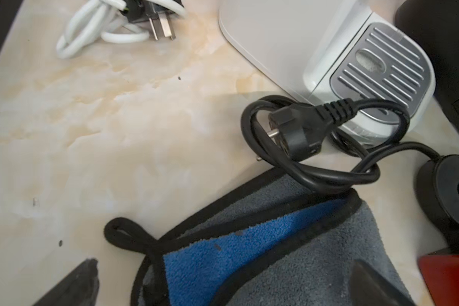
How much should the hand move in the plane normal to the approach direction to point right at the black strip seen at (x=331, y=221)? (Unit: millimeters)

68mm to the right / 34mm down

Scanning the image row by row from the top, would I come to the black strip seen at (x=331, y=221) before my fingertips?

yes

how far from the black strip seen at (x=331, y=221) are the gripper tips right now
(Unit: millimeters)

97mm

